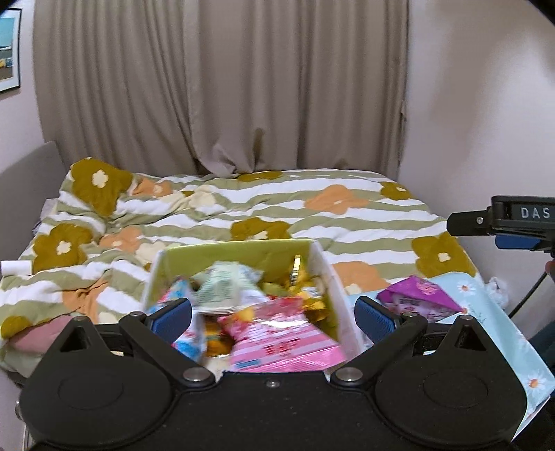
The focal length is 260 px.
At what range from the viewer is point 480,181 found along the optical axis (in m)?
0.85

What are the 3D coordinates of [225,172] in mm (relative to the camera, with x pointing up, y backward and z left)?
(350, -1270, 238)

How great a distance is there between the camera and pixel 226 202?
1.10 m

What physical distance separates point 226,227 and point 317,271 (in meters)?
0.64

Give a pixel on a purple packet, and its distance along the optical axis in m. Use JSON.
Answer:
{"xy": [416, 295], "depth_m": 0.354}

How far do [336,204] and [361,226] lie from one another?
0.16 m

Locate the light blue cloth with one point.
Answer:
[493,312]

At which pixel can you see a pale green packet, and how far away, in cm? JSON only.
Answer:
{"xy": [225, 288], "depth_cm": 32.4}

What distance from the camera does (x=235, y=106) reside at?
116.4 centimetres

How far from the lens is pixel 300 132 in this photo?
140.0 centimetres

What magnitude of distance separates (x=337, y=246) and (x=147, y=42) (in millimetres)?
1324

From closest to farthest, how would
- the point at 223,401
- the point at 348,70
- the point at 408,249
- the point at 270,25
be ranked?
1. the point at 223,401
2. the point at 408,249
3. the point at 270,25
4. the point at 348,70

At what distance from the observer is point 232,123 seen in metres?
1.22

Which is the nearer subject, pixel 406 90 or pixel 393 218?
pixel 393 218

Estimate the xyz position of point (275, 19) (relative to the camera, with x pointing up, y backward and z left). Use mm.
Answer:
(1101, -928, -14)

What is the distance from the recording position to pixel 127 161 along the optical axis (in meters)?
1.27

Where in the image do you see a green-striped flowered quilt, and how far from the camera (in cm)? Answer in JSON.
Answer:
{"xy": [243, 208], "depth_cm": 107.9}

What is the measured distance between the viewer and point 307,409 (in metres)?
0.05

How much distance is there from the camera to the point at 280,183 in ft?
3.87

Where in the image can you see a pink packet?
[284, 343]

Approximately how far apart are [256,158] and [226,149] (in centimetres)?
17.8

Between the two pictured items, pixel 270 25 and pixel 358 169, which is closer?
pixel 270 25
